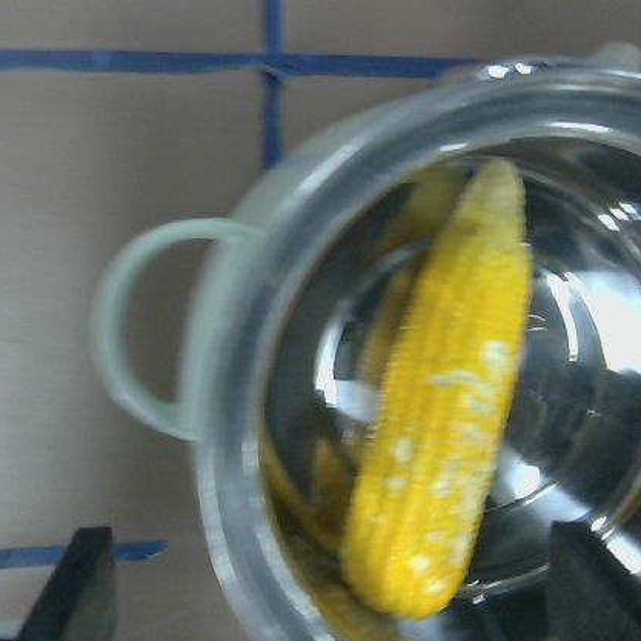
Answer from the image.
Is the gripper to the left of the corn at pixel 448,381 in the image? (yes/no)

Yes.

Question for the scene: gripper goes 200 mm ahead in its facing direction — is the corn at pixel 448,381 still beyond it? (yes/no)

No.

